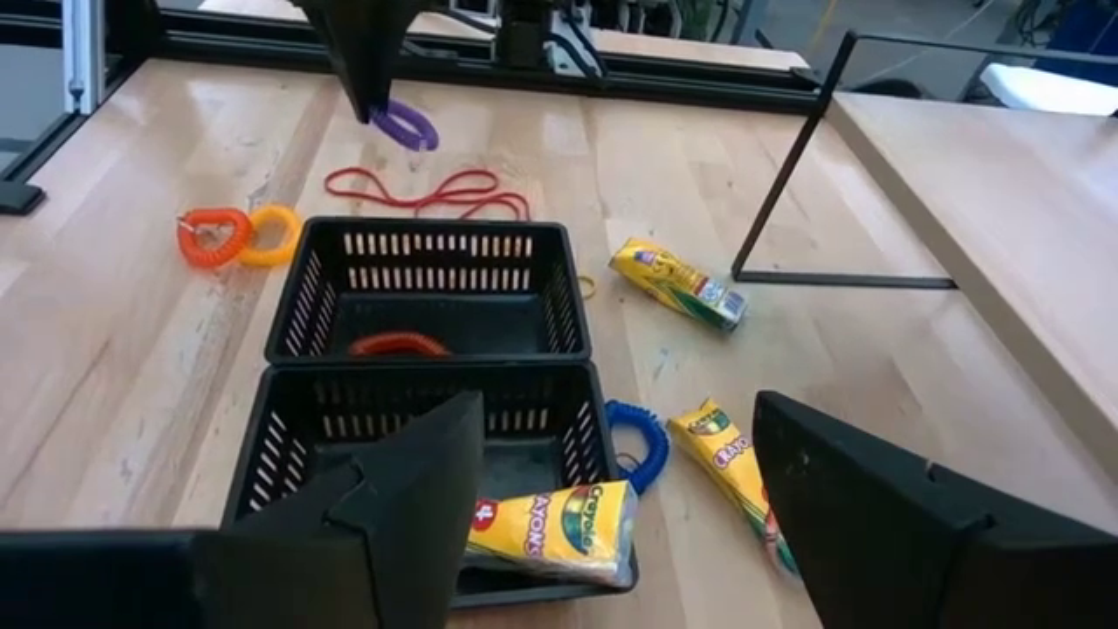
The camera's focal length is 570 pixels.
1. In OpenGL-style texture coordinates with v = 0 at the bottom of the image, which has the smaller v, the blue coil or the yellow packet near column 556, row 533?
The yellow packet
2. Imagine walking toward the camera from a point far beyond both objects along its line of sight. Which would you reach second, the yellow packet near column 556, row 533 or the blue coil?
The yellow packet
3. Of the statements the yellow packet near column 556, row 533 is nearer or the yellow crayon pack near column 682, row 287 is nearer, regarding closeness to the lens, which one is an error?
The yellow crayon pack is nearer
